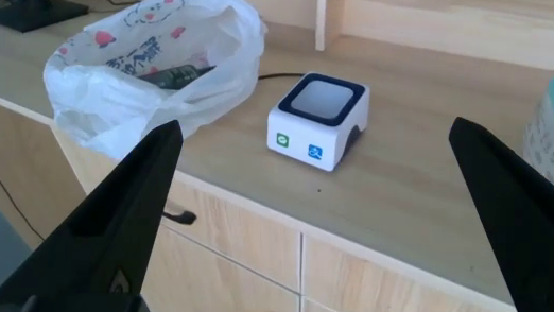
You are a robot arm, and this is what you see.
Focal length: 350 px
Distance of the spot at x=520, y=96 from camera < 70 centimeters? yes
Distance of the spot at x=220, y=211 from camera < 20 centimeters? no
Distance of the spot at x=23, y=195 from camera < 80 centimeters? no
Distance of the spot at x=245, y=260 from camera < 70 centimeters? yes
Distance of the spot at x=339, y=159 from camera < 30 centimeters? no
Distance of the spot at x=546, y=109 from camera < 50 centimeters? yes
